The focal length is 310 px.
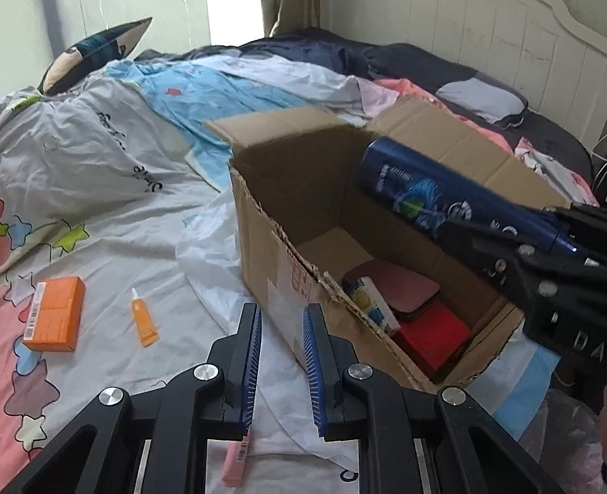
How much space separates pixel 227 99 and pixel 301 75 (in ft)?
0.652

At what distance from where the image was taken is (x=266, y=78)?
647 mm

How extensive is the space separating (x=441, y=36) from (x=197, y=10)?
3.566 feet

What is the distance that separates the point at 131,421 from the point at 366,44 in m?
1.504

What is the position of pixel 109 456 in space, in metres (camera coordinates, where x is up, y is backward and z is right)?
(-0.044, -0.044, -0.038)

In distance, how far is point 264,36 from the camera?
131.3 centimetres

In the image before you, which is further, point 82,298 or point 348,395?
point 82,298

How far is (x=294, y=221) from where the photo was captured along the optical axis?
14.41 inches

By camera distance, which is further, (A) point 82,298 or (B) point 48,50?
(B) point 48,50

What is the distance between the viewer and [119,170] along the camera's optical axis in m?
0.433

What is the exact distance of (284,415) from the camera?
0.830 ft

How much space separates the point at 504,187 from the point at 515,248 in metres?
0.169

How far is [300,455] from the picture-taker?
233 millimetres

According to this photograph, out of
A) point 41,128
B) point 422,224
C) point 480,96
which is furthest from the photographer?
point 480,96

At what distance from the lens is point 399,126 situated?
303 mm

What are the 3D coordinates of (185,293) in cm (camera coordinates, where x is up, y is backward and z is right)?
(-5.6, -34.8, -13.9)

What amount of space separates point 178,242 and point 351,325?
26.4 centimetres

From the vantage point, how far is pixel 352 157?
346mm

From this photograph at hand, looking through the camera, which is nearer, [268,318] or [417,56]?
[268,318]

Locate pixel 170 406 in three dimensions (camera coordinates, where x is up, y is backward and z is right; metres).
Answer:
(-0.038, -0.061, -0.030)

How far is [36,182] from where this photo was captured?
0.360 m

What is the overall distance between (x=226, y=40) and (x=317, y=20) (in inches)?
20.07

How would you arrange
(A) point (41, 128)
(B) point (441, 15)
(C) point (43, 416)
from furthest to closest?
(B) point (441, 15) → (A) point (41, 128) → (C) point (43, 416)
